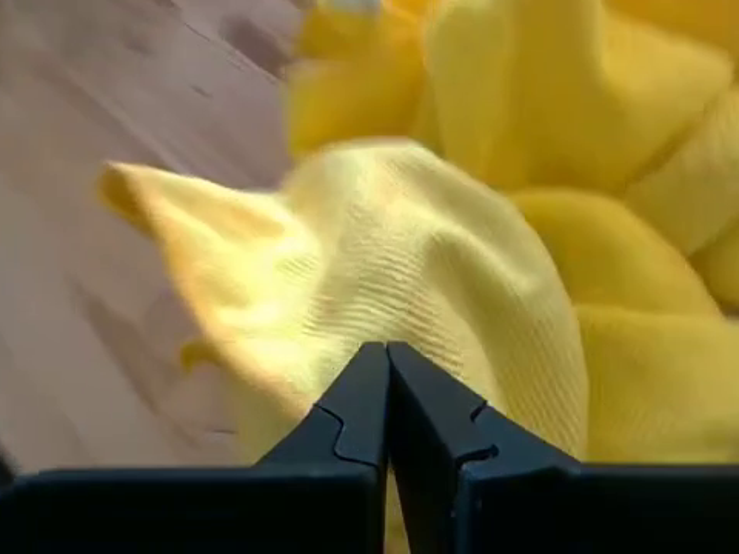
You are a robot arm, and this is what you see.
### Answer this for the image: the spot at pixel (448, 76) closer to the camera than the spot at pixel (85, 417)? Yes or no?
Yes

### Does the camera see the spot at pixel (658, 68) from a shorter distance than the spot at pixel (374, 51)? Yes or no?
Yes

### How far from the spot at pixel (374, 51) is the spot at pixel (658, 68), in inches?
3.7 inches

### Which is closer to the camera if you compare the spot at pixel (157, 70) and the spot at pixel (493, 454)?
The spot at pixel (493, 454)

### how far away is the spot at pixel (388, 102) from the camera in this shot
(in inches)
7.7 inches

